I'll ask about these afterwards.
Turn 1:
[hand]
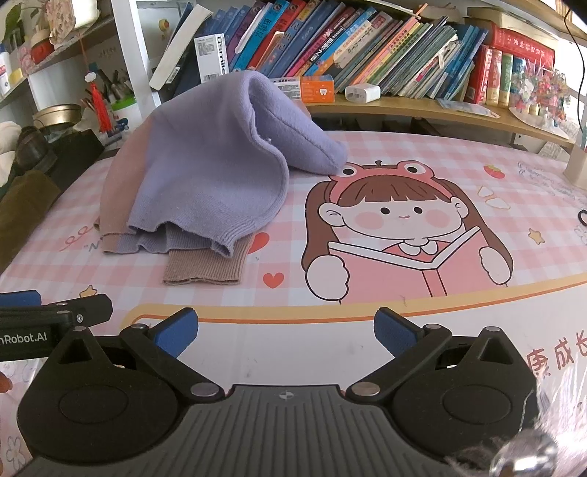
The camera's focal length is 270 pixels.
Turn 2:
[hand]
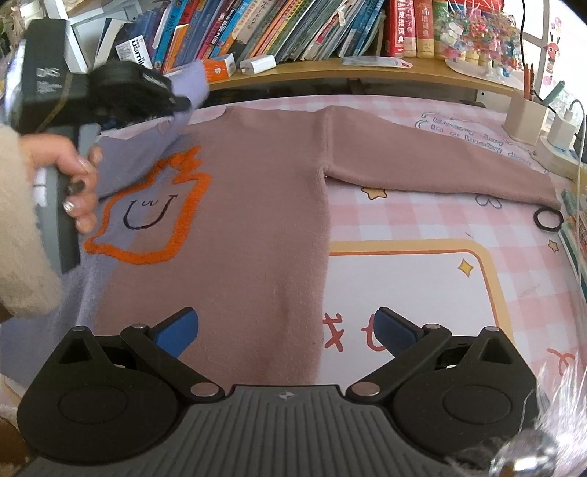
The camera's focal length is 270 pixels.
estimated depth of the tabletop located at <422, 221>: 21.5 cm
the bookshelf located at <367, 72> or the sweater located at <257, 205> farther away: The bookshelf
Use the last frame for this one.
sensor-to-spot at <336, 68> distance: 39.4 cm
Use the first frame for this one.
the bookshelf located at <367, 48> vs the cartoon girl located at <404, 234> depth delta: 15.6 cm
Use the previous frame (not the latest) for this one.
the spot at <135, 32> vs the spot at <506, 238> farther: The spot at <135, 32>
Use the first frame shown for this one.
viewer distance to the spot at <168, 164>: 29.9 cm
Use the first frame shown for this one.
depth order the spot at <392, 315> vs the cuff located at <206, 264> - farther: The cuff located at <206, 264>
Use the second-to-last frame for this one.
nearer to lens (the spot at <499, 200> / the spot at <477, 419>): The spot at <477, 419>
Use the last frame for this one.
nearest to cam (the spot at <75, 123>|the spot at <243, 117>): The spot at <75, 123>
